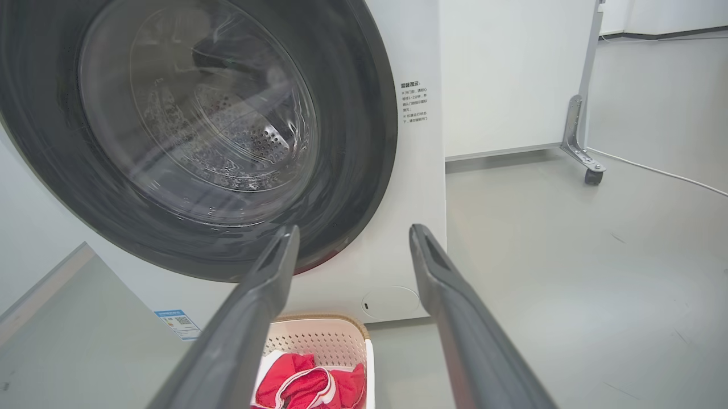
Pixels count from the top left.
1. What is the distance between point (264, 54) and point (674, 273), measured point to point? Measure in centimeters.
~85.8 centimeters
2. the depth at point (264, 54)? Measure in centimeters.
~32.3 centimeters
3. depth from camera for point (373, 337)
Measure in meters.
~0.592 meters
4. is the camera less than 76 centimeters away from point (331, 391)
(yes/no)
Yes
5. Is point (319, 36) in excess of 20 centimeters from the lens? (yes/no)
Yes
